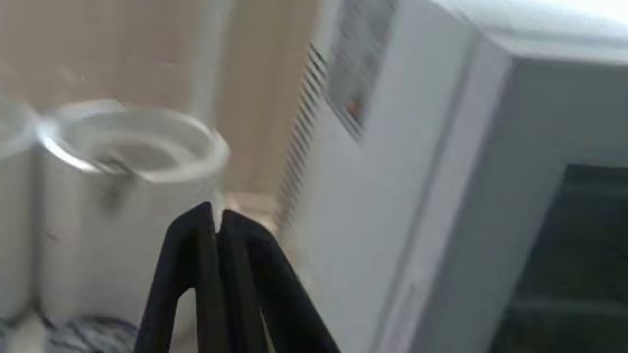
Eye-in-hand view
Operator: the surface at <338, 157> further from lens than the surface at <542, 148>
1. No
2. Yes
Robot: 2
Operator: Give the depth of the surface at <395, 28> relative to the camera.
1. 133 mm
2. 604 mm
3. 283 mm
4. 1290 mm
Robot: 2
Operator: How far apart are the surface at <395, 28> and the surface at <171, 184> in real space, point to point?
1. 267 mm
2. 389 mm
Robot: 1
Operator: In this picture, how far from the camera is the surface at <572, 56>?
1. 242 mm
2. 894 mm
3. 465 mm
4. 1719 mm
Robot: 3
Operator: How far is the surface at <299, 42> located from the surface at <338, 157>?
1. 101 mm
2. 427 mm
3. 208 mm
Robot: 2
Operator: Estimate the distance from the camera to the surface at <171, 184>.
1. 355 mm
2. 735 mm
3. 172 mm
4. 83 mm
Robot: 2
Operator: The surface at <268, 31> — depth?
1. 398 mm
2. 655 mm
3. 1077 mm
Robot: 3
